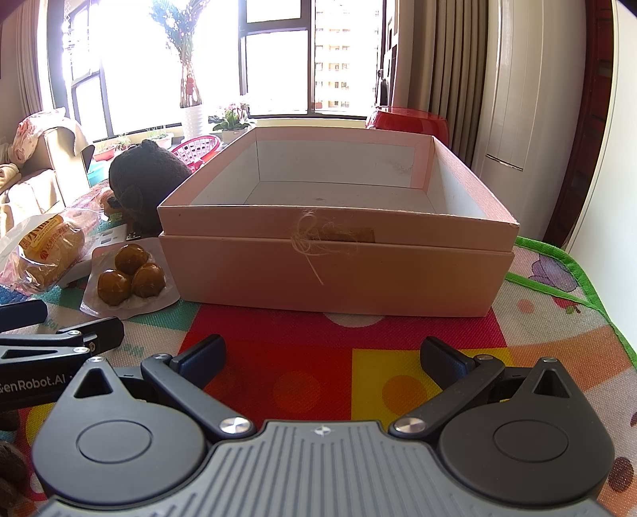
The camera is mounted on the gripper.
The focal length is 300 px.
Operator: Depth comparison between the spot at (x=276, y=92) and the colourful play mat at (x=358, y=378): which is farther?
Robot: The spot at (x=276, y=92).
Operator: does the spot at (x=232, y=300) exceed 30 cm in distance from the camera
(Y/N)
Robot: N.
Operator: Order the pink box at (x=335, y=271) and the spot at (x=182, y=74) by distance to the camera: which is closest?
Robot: The pink box at (x=335, y=271).
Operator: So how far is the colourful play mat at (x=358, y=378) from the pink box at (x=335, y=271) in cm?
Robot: About 5.7 cm.
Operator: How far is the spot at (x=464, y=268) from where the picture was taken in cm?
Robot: About 14.9 cm.
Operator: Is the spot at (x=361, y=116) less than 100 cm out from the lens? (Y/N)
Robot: N.
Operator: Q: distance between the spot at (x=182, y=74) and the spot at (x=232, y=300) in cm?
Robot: About 285.5 cm.
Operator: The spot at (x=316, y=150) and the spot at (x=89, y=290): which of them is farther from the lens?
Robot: The spot at (x=316, y=150).
